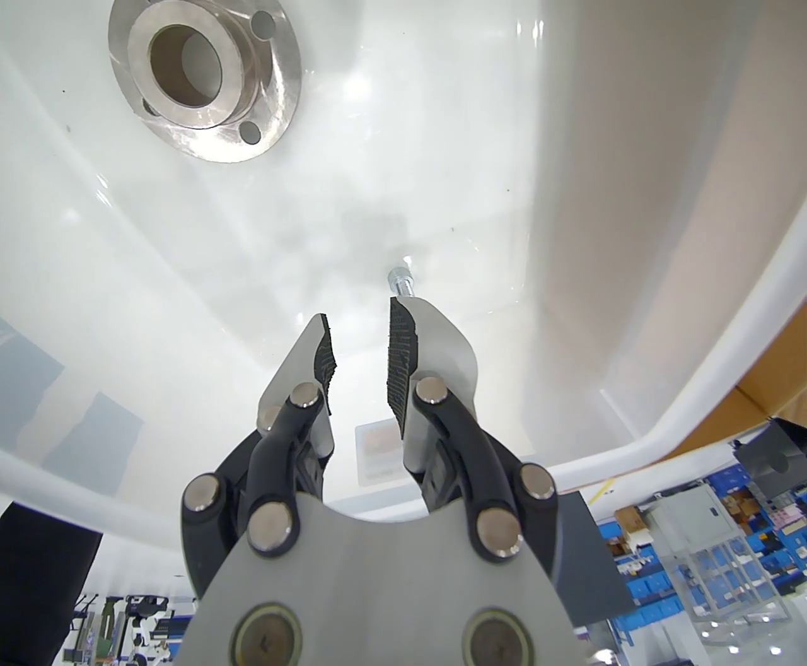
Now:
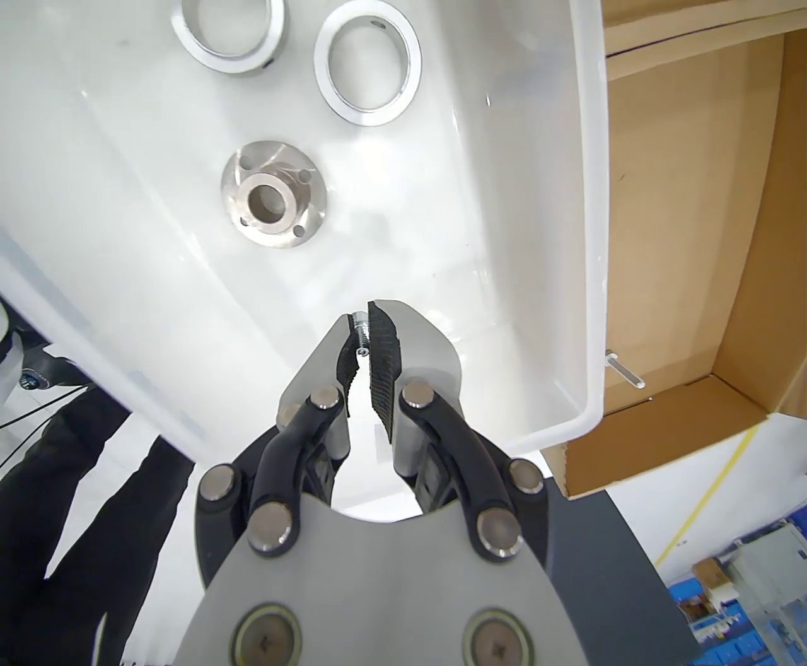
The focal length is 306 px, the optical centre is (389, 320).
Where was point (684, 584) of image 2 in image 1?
[606, 526]
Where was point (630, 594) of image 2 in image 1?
[574, 550]
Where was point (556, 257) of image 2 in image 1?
[705, 223]
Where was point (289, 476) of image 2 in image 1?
on the gripper
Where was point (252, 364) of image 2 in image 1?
[184, 336]
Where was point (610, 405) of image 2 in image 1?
hidden
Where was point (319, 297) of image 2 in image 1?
[282, 248]
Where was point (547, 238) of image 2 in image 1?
[694, 189]
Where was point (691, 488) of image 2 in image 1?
hidden
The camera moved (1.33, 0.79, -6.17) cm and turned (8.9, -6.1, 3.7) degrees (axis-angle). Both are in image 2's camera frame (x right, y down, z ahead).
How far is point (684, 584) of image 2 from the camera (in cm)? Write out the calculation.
Same point in image 1: (606, 526)
Lens distortion: too large to triangulate
Depth: about 379.3 cm
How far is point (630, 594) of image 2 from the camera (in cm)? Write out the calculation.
Same point in image 1: (574, 550)
Lens distortion: too large to triangulate
Depth: about 60.6 cm
